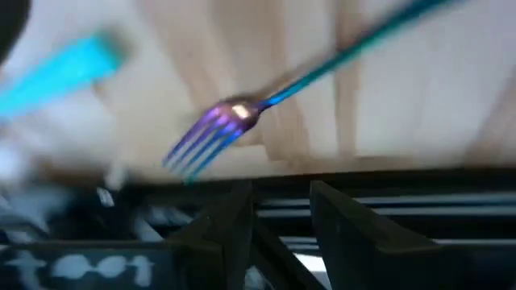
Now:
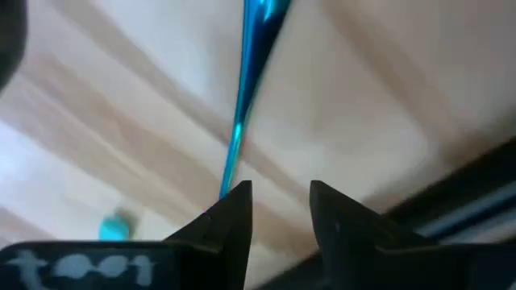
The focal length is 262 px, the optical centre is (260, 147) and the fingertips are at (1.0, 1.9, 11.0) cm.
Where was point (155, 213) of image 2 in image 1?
[160, 51]
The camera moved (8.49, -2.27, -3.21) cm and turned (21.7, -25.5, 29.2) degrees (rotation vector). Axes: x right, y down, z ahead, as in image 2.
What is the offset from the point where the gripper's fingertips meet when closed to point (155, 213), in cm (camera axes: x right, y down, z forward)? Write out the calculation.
Same point in image 1: (160, 51)
Lens distortion: small
Without the rotation = (160, 51) rotated by (-21.7, 25.5, -29.2) degrees = (273, 181)
Disparity in x = 273 - 155 = 118 px
Pixels from centre = 273 - 260 = 13 px
Depth = (focal length × move right - pixels from centre × move ahead) / disparity = (262 × 8.49 - 13 × (-3.21)) / 118 = (2224.38 - (-41.73)) / 118 = 2266.11 / 118 = 19.2 cm
Right of the camera = (x - centre x) × depth / focal length = (155 - 260) × 19.2 / 262 = -7.7 cm
Down from the camera = (y - centre y) × depth / focal length = (213 - 147) × 19.2 / 262 = 4.8 cm
From the fingertips = (right, down, depth) - fingertips = (-7.7, 4.8, 19.2) - (1.0, 1.9, 11.0) = (-8.7, 2.9, 8.2) cm
Between the fingers? no
